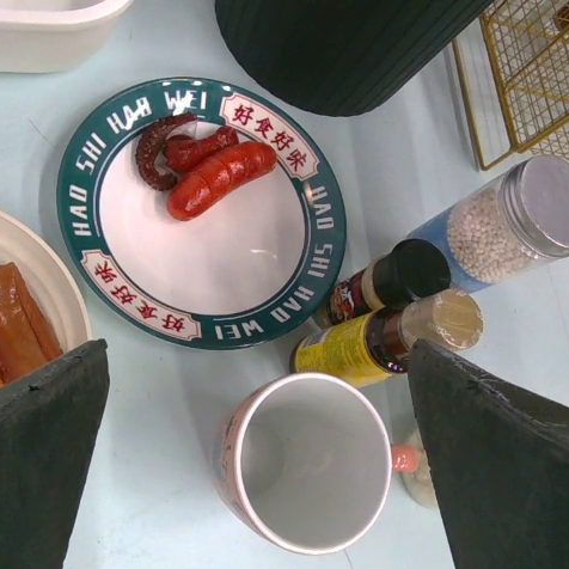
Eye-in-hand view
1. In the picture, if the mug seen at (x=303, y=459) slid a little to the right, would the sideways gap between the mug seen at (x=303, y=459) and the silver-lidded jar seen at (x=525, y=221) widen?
no
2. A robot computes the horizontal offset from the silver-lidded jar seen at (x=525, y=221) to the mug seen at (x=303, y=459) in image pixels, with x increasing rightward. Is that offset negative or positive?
negative
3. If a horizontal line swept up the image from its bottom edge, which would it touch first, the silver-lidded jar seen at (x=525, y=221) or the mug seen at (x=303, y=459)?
the mug
